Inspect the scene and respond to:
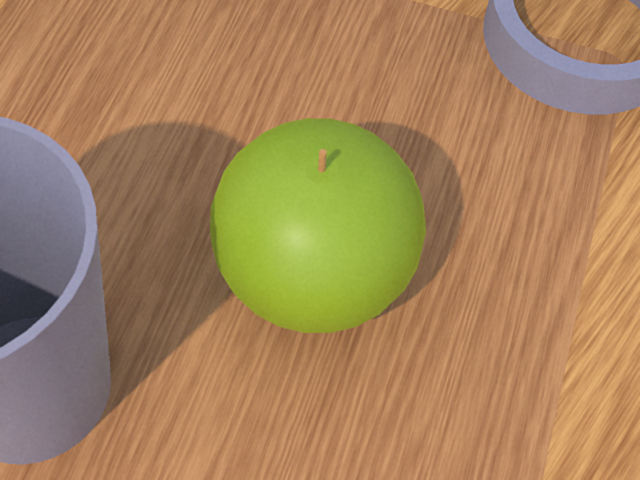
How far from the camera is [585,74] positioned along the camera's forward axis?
0.415 meters

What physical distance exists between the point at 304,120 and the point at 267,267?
0.197 ft

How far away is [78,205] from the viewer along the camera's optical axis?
0.282 meters

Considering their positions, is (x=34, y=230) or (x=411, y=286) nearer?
(x=34, y=230)

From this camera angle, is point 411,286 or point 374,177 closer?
point 374,177

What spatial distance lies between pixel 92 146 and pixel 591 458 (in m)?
0.243

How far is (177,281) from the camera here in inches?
15.07

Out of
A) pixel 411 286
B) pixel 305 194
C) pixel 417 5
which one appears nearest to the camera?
pixel 305 194

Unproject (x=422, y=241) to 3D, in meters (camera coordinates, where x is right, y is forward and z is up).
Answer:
(0.037, 0.345, -0.001)

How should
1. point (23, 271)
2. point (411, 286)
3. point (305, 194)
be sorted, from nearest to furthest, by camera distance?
point (305, 194), point (23, 271), point (411, 286)

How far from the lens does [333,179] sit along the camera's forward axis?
32.1cm

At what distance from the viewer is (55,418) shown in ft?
1.012

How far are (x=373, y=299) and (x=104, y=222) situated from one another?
12.9 centimetres

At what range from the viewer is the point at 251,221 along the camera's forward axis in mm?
323

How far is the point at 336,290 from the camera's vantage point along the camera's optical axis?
1.059 ft

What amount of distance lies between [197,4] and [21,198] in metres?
0.185

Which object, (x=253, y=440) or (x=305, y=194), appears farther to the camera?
(x=253, y=440)

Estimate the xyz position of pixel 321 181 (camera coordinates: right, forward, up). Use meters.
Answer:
(0.001, 0.321, 0.020)

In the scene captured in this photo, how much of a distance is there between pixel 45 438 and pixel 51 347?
72 mm

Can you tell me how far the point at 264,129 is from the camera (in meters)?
0.423

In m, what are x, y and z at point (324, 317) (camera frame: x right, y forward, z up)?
(0.002, 0.332, -0.027)

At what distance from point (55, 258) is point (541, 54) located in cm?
22.8

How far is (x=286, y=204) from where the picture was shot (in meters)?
0.319
